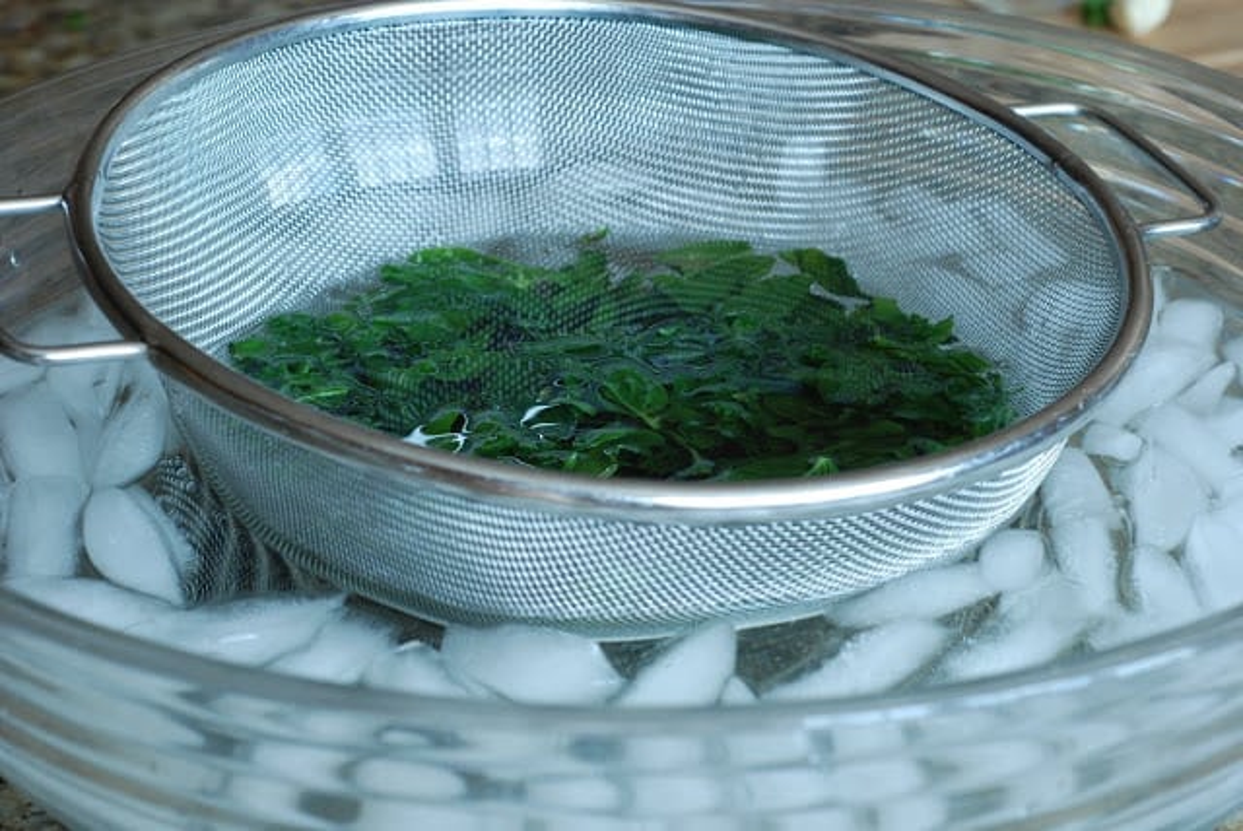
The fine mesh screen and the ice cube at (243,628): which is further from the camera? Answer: That would be the fine mesh screen.
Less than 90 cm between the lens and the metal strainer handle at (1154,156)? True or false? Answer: True
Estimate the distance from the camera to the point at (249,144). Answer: About 58.2 cm.
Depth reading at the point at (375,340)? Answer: About 54.5 cm.
